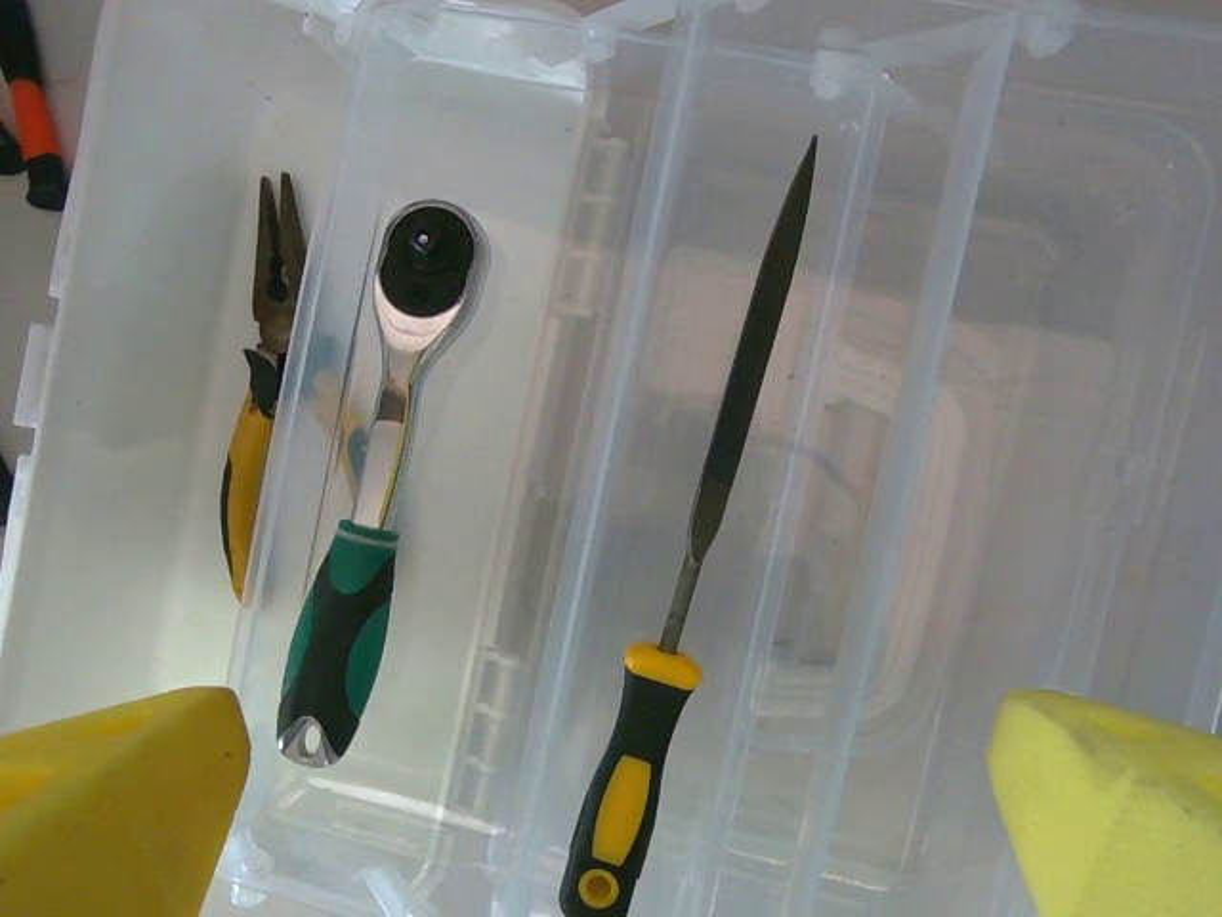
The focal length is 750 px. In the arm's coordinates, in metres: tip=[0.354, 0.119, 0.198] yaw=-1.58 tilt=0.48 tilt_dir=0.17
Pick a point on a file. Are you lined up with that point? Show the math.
File: at (707, 497)
Where the gripper would land: (661, 552)
Error right in the image ≈ 0.013 m
Error up in the image ≈ 0.025 m
Image right, in the arm's axes = (cos(yaw), sin(yaw)) = (cos(-1.58), sin(-1.58)) = (-0.009, -1.000)
Image up, in the arm's axes = (-sin(yaw), cos(yaw)) = (1.000, -0.009)
Move = error right × image right + error up × image up = 0.013 × (-0.009, -1.000) + 0.025 × (1.000, -0.009) = (0.025, -0.013) m
Target = tip + move = (0.354, 0.119) + (0.025, -0.013) = (0.379, 0.106) m
Length of the move = √(0.025² + (-0.013)²) = 0.028 m
Lined up (within 0.02 m)? 0.028 ≥ 0.02, so no
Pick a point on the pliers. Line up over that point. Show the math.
Pliers: at (245, 478)
Where the gripper would land: (661, 552)
Error right in the image ≈ -0.157 m
Error up in the image ≈ 0.026 m
Image right, in the arm's axes = (cos(yaw), sin(yaw)) = (cos(-1.58), sin(-1.58)) = (-0.009, -1.000)
Image up, in the arm's axes = (-sin(yaw), cos(yaw)) = (1.000, -0.009)
Move = error right × image right + error up × image up = -0.157 × (-0.009, -1.000) + 0.026 × (1.000, -0.009) = (0.027, 0.157) m
Target = tip + move = (0.354, 0.119) + (0.027, 0.157) = (0.381, 0.276) m
Length of the move = √(0.027² + 0.157²) = 0.159 m
Already lined up (within 0.02 m)? 0.159 ≥ 0.02, so no
